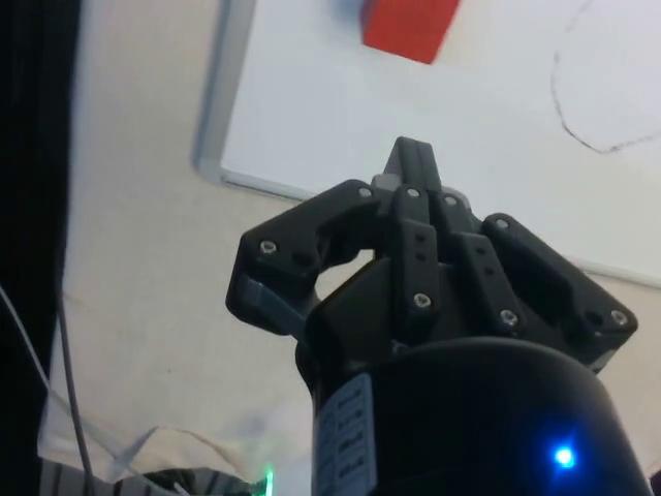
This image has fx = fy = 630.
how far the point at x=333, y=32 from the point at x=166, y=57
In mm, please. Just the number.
121
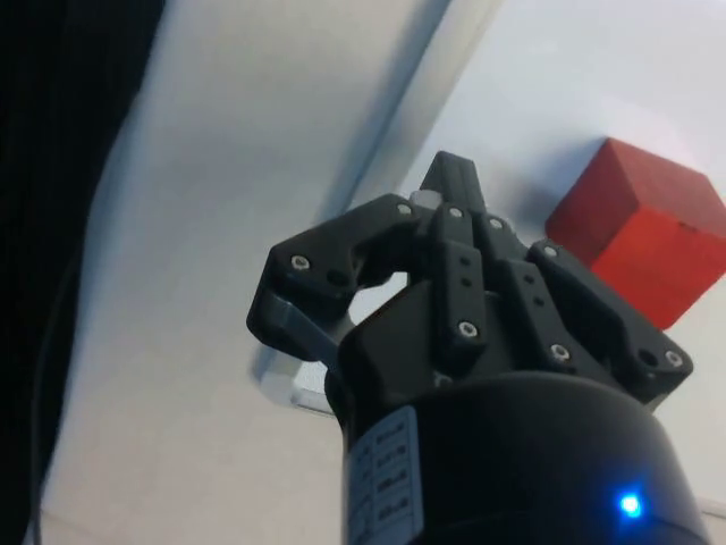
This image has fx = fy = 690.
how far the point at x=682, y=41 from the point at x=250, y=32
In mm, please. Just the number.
160
